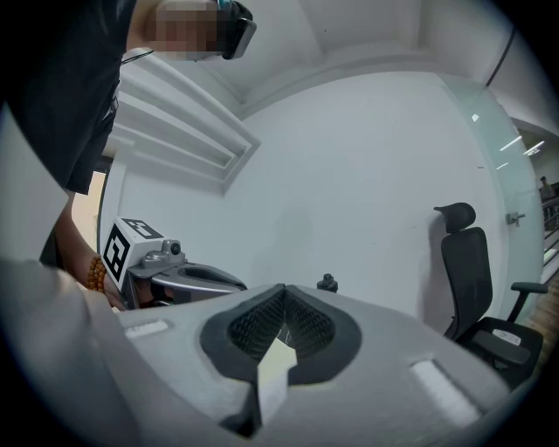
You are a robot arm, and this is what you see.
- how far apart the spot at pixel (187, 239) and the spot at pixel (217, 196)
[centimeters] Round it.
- roughly 53 cm
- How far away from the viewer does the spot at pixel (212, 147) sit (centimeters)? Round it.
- Roughly 111 cm from the viewpoint.
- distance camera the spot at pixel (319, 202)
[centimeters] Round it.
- 90 cm, roughly.
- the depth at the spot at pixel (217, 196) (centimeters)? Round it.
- Somewhere near 128 cm.
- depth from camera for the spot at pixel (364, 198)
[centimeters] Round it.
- Approximately 78 cm.
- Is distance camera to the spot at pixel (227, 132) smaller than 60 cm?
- Nope
